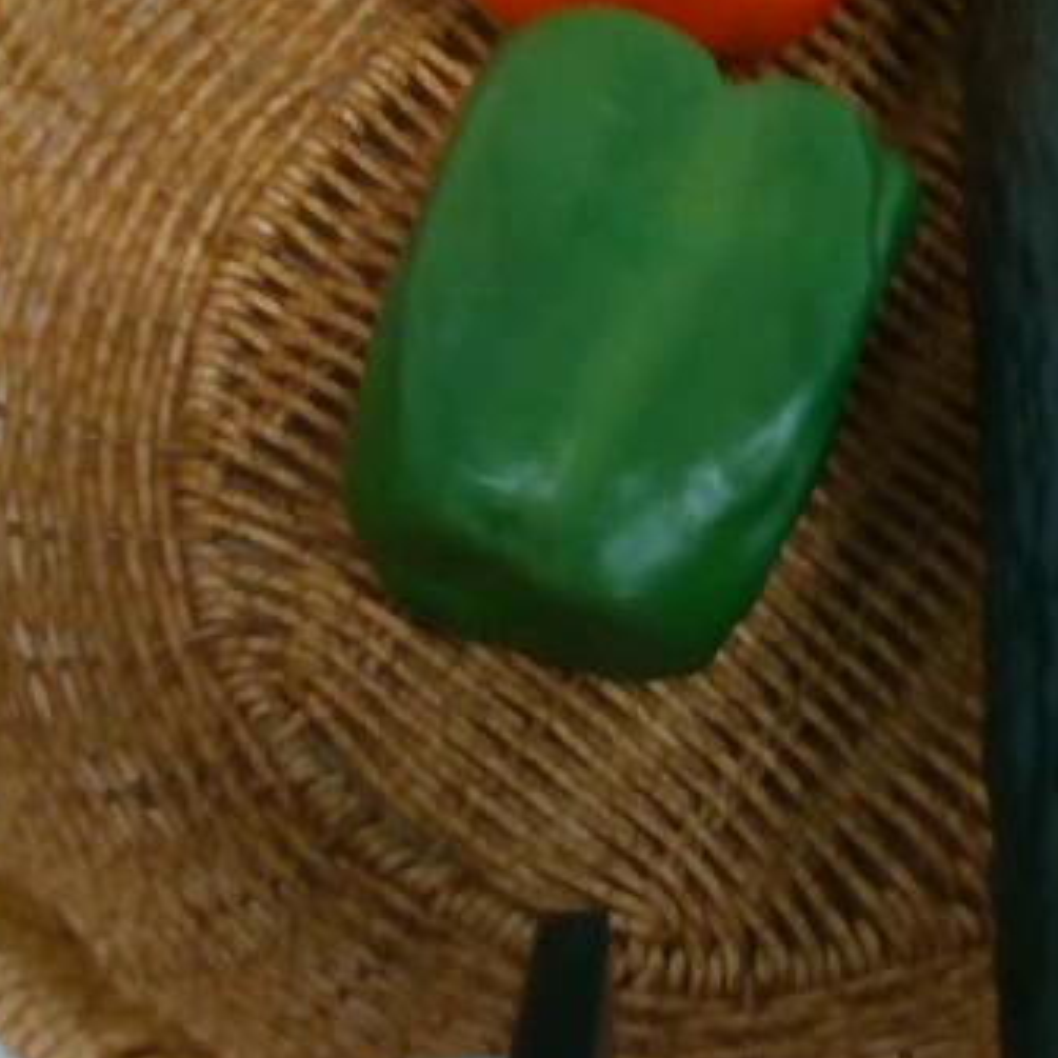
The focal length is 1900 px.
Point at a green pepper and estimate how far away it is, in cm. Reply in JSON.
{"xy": [655, 254], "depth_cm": 24.0}
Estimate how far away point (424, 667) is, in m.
0.294
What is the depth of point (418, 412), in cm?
23.5
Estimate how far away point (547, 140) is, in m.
0.240
